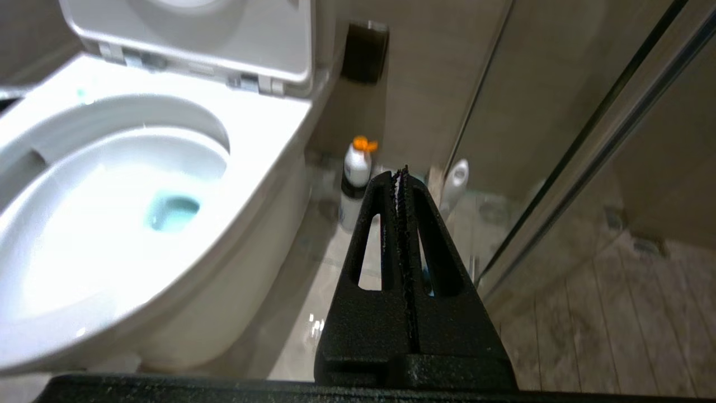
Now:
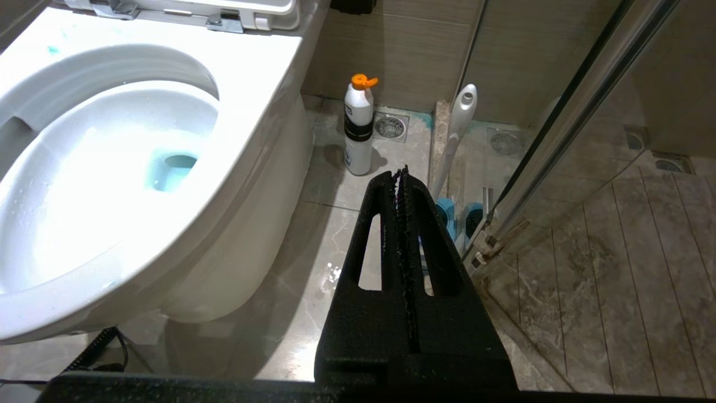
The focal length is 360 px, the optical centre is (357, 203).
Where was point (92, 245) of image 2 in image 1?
[81, 280]
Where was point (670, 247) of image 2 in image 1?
[648, 328]
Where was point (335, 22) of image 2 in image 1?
[343, 89]
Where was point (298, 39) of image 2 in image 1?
[308, 105]
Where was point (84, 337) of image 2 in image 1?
[47, 376]
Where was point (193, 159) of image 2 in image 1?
[195, 204]
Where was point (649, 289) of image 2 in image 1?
[628, 369]
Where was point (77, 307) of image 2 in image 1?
[65, 344]
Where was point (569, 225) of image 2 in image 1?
[551, 298]
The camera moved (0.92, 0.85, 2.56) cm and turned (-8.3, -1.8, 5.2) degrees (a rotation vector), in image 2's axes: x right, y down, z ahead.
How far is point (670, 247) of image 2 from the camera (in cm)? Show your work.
Match in image 1: (648, 328)
Lens distortion: too large to triangulate
Depth by eye ≈ 84.4 cm
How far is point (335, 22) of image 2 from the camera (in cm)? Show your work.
Match in image 1: (343, 89)
Lens distortion: small
Without the rotation = (343, 89) rotated by (8.3, 1.8, -5.2) degrees = (341, 30)
Disparity in y = 30 - 22 = 8 px, too small to triangulate
Depth by eye ≈ 86.4 cm
